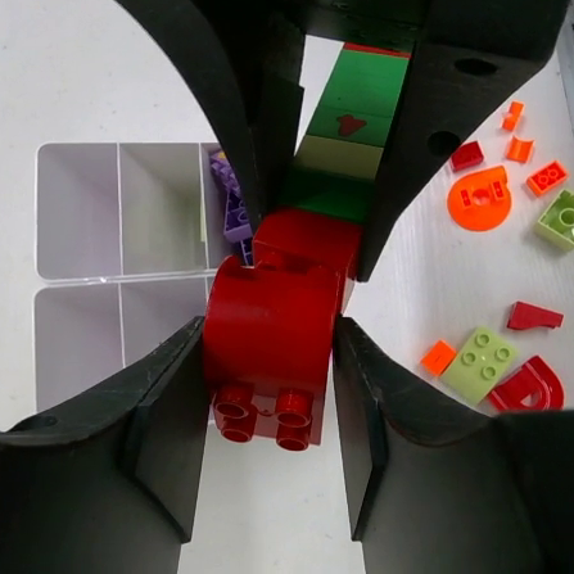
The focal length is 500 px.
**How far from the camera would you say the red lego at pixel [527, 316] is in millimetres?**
355 mm

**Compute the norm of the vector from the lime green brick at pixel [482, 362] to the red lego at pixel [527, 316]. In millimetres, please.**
47 mm

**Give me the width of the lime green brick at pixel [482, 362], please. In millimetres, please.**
32 mm

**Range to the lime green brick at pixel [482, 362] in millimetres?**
350 mm

